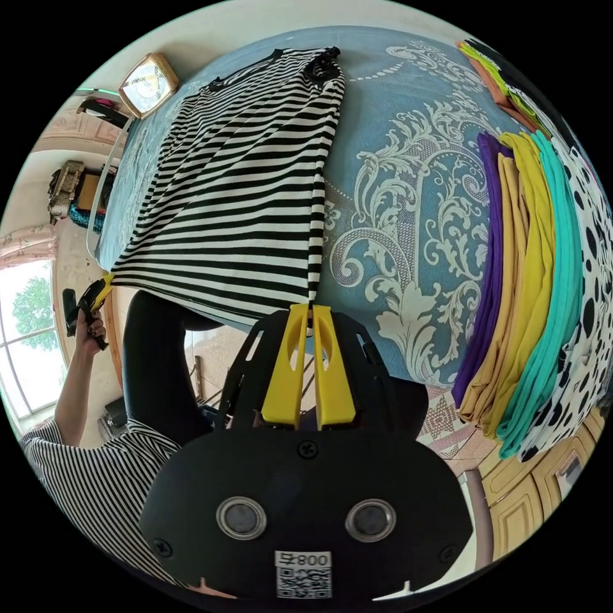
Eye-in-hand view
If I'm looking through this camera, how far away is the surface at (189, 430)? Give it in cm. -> Maybe 30.4 cm.
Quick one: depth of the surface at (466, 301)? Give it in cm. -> It's roughly 16.3 cm from the lens.
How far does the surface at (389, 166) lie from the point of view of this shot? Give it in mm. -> That's 168 mm.
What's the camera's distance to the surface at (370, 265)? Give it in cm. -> I'd say 19.5 cm.
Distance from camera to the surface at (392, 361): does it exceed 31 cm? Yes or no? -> no
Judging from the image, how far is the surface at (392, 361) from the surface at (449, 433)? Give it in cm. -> Roughly 113.1 cm in a straight line.
